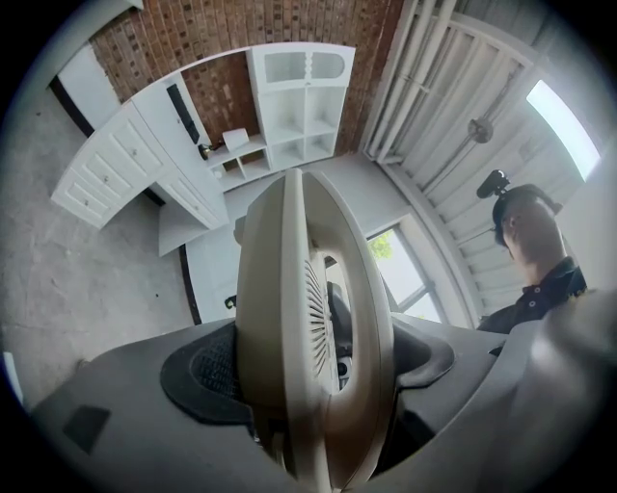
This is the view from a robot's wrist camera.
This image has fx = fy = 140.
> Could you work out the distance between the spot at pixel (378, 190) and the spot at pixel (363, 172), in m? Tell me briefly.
It comes to 0.32 m.
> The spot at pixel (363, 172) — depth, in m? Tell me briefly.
Looks like 1.76 m.
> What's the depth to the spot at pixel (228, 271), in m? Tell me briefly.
1.33 m.
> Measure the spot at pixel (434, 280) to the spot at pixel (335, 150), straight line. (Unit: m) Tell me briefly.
That's roughly 2.16 m.
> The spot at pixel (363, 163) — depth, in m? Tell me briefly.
Its depth is about 1.83 m.
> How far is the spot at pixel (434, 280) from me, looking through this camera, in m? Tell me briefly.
Maybe 1.59 m.
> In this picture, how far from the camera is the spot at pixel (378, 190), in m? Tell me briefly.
Roughly 1.68 m from the viewpoint.
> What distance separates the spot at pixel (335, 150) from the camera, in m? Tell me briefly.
Depth: 1.72 m.
